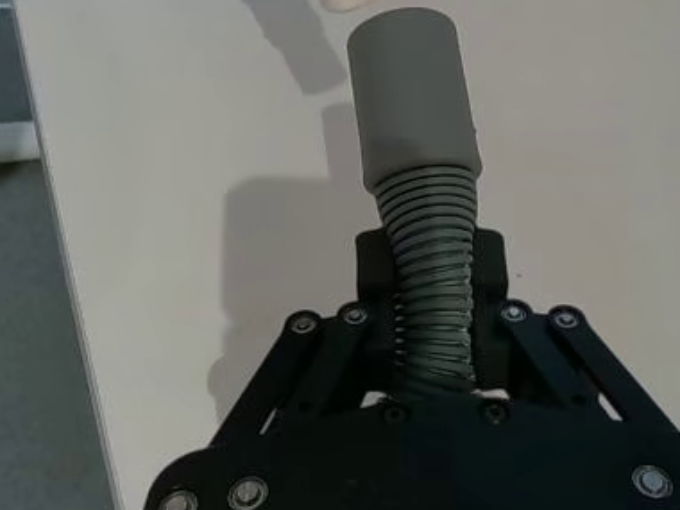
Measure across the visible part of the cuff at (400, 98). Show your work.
Actual span ≈ 2.7 cm
Endpoints: (355, 106), (466, 88)
Span in pixels = √((466 - 355)² + (106 - 88)²) = 112 px
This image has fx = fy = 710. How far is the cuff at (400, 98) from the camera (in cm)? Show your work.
Distance from the camera = focal length × actual span / span in pixels = 710 × 2.7 / 112 = 17.1 cm
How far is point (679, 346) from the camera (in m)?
0.30
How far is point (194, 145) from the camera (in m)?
0.28
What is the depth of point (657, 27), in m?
0.39
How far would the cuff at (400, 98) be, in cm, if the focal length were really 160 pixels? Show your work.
Distance from the camera = focal length × actual span / span in pixels = 160 × 2.7 / 112 = 3.9 cm
